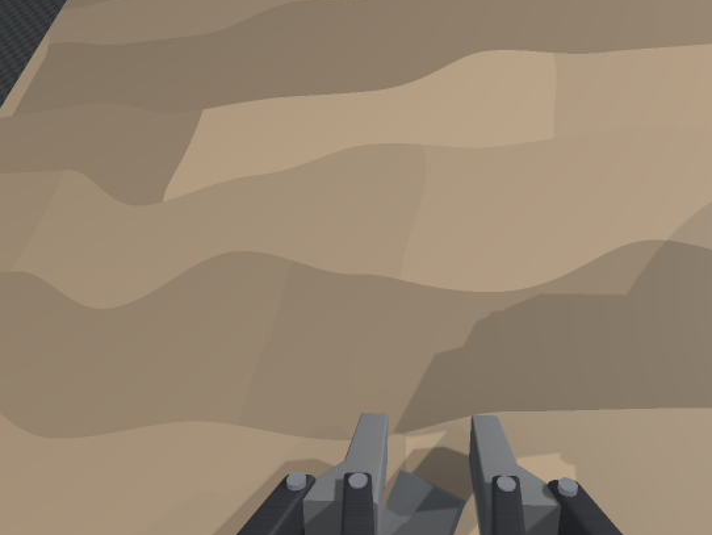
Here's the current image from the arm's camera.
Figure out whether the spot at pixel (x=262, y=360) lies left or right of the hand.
Left.
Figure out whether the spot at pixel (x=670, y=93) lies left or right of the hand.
Right.
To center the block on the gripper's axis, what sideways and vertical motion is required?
0.003 m left, 0.010 m down.
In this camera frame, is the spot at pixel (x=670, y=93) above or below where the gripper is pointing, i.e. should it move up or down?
Up.
